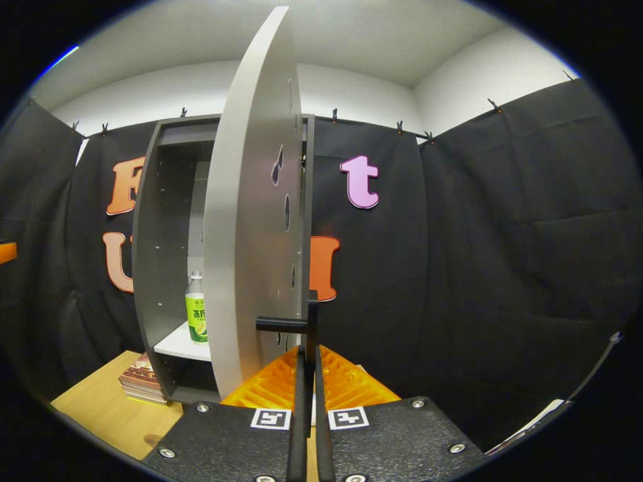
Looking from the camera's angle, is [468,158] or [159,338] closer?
[159,338]

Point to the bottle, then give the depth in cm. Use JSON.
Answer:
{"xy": [196, 316], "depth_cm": 45.4}

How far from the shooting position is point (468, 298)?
2.806 ft

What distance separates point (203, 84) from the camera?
1.374m

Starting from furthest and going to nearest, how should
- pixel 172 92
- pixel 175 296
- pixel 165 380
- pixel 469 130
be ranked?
1. pixel 172 92
2. pixel 469 130
3. pixel 175 296
4. pixel 165 380

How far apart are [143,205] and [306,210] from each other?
37.3 centimetres

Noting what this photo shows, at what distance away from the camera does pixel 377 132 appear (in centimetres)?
115.2

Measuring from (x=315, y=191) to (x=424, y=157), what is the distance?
74.8 cm

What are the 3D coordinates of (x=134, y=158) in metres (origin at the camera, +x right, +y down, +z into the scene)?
(-0.952, -0.492, 0.806)

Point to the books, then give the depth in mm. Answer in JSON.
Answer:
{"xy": [140, 381], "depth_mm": 402}

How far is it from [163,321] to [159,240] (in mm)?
247

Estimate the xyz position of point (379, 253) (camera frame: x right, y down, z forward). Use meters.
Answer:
(0.279, 0.068, 1.074)

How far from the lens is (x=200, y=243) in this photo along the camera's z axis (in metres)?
0.702

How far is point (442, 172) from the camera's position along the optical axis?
1.114m

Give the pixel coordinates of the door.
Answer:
(254, 217)

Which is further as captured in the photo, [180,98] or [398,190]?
[180,98]

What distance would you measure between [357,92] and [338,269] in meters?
2.069

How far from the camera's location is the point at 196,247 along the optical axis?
27.44 inches

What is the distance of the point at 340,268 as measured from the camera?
3.373 ft

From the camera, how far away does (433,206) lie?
3.755ft
